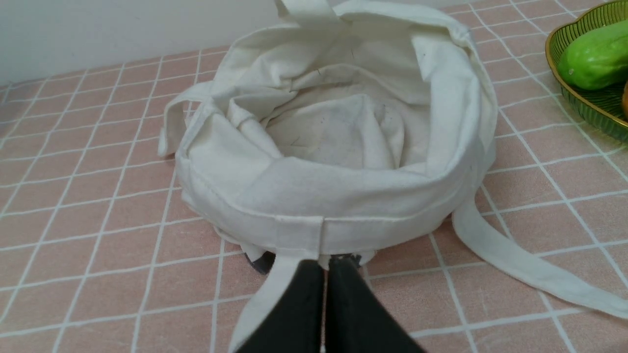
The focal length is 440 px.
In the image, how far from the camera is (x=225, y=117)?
0.854ft

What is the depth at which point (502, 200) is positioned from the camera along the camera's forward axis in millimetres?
312

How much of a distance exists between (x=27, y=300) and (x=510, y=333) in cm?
30.4

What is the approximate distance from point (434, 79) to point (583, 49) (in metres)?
0.190

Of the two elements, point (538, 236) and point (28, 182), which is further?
point (28, 182)

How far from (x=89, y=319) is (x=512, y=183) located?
30.1 cm

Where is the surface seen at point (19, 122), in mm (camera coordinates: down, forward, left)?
(-63, 474, 317)

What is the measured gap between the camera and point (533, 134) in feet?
1.177

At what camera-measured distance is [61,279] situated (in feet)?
1.011

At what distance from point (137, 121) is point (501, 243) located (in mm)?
354

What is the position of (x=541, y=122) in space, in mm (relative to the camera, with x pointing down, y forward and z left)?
(-49, 367, -186)

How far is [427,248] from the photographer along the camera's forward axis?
0.950 ft

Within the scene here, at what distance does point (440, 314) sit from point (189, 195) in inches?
6.39

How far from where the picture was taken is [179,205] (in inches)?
13.73

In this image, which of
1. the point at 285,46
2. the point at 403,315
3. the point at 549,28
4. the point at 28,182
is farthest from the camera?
the point at 549,28

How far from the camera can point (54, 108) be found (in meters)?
0.488

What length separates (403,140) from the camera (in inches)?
13.38

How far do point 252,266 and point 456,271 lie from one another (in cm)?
13.0

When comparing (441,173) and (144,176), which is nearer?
(441,173)

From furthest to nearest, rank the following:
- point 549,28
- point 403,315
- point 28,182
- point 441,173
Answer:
point 549,28, point 28,182, point 403,315, point 441,173

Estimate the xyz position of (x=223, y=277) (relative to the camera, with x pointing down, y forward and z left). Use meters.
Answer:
(0.063, 0.293, 0.061)

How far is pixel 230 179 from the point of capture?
0.243m

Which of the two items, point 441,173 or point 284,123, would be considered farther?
point 284,123
